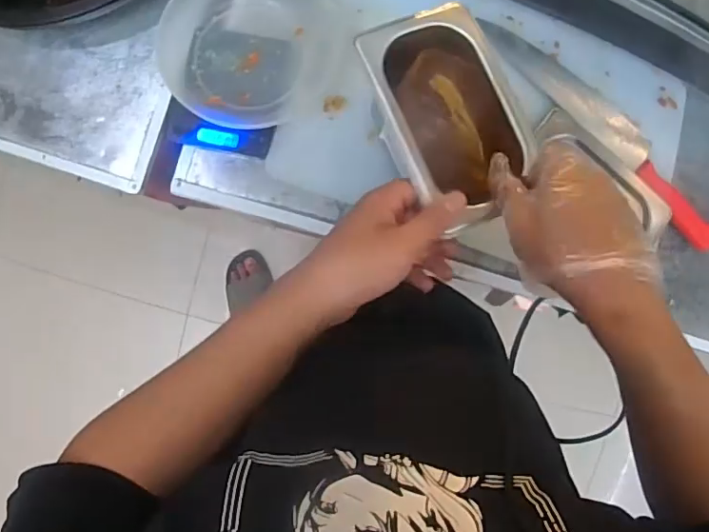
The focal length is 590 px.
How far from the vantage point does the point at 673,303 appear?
619 millimetres

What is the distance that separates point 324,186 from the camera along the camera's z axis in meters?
0.595

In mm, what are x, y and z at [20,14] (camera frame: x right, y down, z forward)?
(-349, -265, 507)

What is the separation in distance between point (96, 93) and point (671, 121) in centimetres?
66.2

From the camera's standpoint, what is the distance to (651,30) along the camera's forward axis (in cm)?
61.3

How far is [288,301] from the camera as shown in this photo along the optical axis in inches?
15.87

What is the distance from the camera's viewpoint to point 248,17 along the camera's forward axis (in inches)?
22.10

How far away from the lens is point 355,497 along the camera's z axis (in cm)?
26.1

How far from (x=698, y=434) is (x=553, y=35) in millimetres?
462

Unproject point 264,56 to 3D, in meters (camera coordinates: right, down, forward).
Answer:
(-0.089, -0.214, 0.568)

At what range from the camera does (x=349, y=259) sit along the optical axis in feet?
1.368

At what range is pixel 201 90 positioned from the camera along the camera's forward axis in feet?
1.821

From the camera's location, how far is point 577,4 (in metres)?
0.605

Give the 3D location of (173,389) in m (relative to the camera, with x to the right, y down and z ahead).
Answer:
(-0.120, 0.084, 0.376)

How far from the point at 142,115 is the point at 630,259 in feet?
1.579
